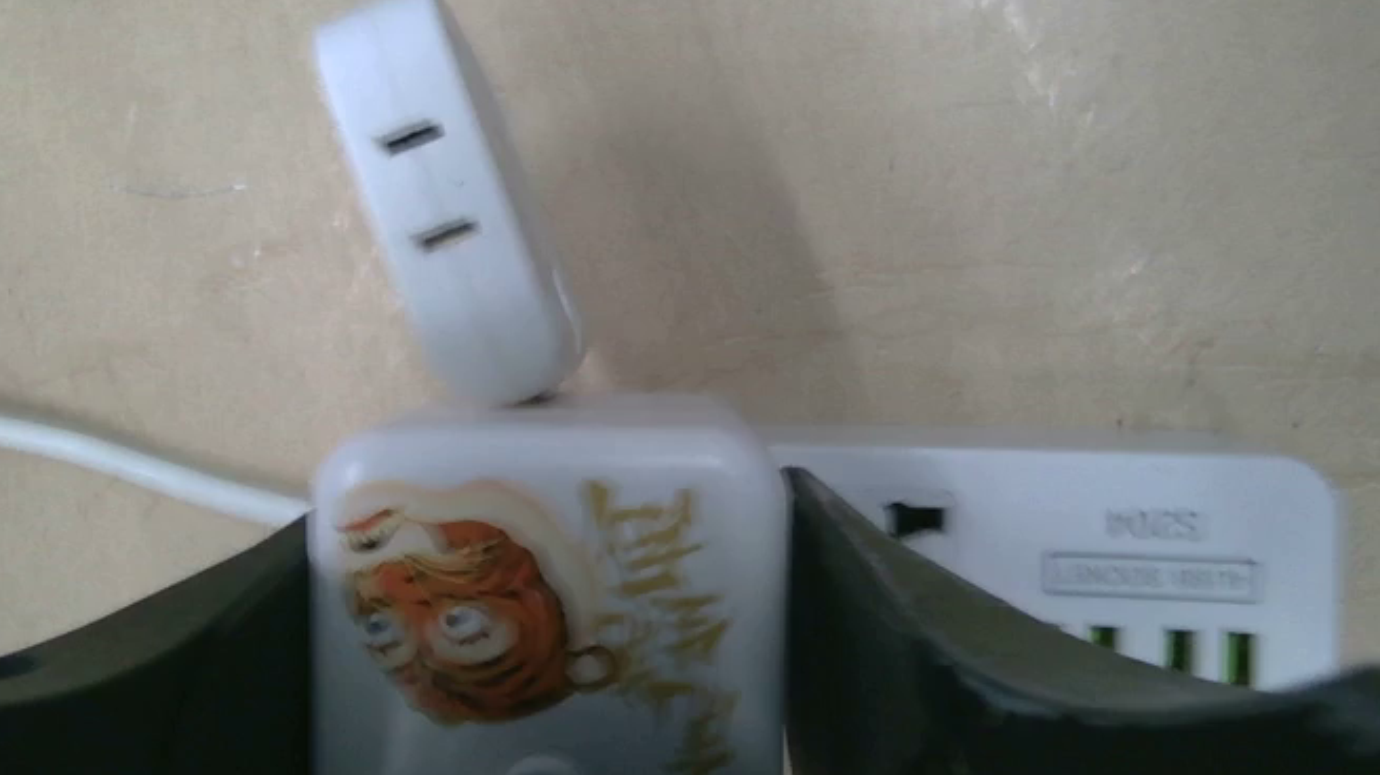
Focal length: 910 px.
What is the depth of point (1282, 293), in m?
0.175
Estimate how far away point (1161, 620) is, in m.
0.151
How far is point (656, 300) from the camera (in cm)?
19.2
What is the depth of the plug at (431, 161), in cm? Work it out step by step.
Actual span ≈ 5.1 cm
Edge pixels: (372, 5), (523, 400)
Span in pixels = √((523 - 372)² + (400 - 5)²) = 423 px
Distance = focal length × actual span / span in pixels = 910 × 5.1 / 423 = 11.0 cm
